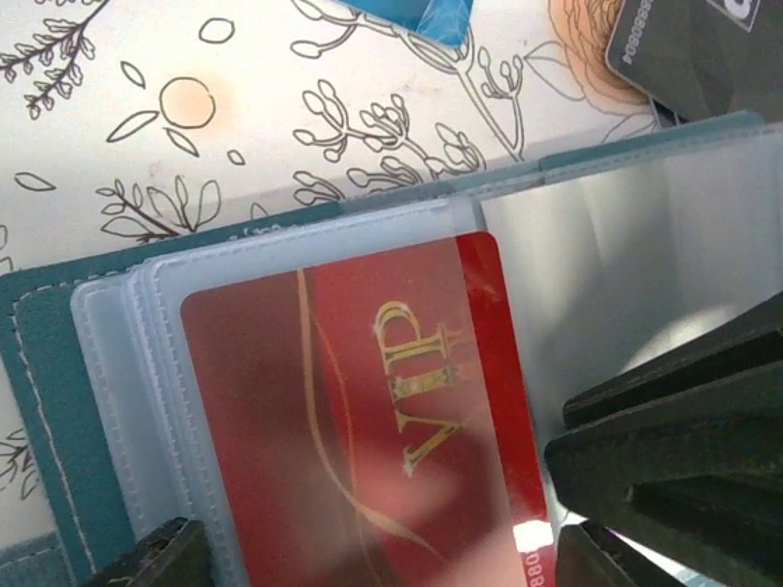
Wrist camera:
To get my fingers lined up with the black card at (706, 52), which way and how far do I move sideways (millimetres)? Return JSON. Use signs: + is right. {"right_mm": 73}
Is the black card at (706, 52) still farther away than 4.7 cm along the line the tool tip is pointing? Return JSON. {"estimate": true}
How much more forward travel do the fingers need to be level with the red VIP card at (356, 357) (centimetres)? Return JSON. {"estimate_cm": 1.6}
